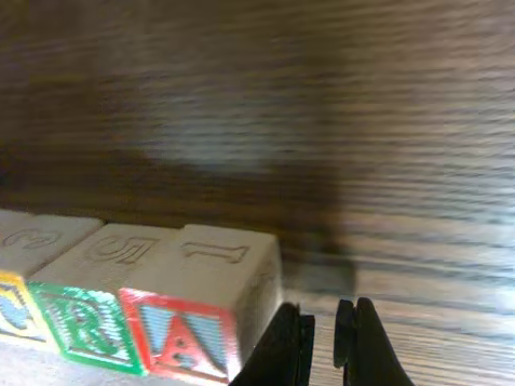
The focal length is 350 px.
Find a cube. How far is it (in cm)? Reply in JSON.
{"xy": [73, 287], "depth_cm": 8.9}
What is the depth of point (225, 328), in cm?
8.0
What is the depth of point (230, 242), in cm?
9.8
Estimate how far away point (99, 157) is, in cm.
10.6
